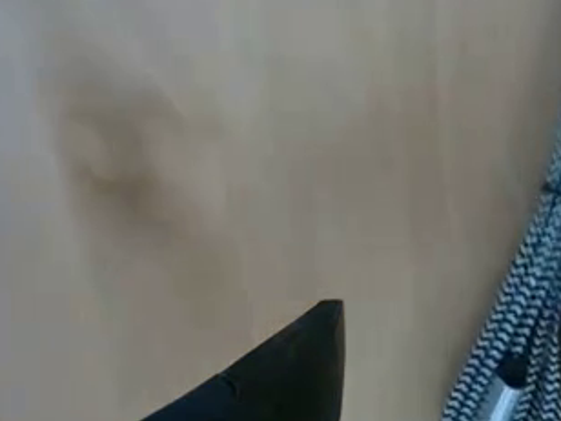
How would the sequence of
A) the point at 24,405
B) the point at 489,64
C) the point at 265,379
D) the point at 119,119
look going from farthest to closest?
the point at 24,405 → the point at 119,119 → the point at 489,64 → the point at 265,379

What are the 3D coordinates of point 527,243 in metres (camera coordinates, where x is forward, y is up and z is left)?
(0.129, -0.008, -0.057)

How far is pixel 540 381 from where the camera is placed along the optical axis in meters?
0.131

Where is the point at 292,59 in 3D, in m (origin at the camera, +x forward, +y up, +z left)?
(0.145, 0.036, -0.003)

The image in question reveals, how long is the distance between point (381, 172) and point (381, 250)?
2.0 cm

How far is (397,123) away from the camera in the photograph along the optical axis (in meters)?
0.141

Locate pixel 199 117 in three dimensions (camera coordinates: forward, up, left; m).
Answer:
(0.155, 0.023, 0.020)

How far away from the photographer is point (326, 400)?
3.49 inches

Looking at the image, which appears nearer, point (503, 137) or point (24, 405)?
point (503, 137)

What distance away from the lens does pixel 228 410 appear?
0.066 m

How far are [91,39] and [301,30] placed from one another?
54mm

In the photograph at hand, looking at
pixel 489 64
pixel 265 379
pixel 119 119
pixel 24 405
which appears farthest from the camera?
pixel 24 405

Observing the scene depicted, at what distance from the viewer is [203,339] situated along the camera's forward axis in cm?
17.1

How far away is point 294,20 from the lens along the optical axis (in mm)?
142

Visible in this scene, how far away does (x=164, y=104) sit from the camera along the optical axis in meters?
0.157

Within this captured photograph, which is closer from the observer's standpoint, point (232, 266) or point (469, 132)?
point (469, 132)

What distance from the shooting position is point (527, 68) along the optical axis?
0.129 m

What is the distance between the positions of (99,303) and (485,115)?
0.388 feet

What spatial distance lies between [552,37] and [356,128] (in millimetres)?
50

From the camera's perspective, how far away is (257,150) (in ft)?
0.501

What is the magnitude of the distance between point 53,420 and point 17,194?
2.78 inches

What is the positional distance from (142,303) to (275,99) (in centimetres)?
7.0

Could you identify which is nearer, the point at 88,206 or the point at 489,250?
the point at 489,250
